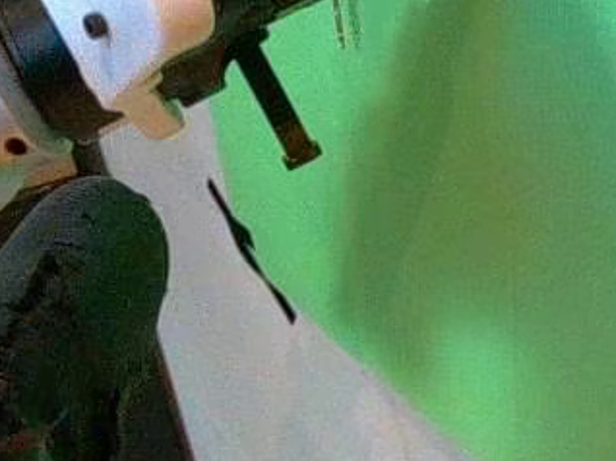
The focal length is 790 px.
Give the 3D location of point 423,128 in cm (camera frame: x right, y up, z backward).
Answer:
(5.2, 4.6, -34.9)

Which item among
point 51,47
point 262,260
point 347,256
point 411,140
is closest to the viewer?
point 51,47

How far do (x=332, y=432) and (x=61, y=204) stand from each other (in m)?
0.520

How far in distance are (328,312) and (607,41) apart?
1.040ft

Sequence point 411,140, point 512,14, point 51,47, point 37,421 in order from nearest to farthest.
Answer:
point 37,421
point 51,47
point 512,14
point 411,140

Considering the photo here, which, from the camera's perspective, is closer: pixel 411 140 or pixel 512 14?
pixel 512 14

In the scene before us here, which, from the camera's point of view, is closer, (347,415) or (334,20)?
(334,20)

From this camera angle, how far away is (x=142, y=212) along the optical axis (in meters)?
0.096

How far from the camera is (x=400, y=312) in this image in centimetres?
44.2

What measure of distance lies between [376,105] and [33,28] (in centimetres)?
19.6

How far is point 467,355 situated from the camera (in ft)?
1.311

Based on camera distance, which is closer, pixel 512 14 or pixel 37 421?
pixel 37 421

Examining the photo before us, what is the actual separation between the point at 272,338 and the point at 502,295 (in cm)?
29.4

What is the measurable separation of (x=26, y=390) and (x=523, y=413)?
0.342m

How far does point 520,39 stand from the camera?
27.7 cm

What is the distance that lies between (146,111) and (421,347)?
272 millimetres

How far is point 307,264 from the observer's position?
527 mm

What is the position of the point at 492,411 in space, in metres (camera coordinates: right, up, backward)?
(0.094, -0.091, -0.401)

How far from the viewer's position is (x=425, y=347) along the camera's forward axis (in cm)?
43.2

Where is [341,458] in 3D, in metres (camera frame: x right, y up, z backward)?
(0.026, -0.166, -0.592)

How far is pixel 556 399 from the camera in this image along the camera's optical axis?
0.351 meters

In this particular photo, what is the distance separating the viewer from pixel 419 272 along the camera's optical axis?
40.4 centimetres

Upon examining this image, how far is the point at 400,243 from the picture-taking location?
40.9 cm
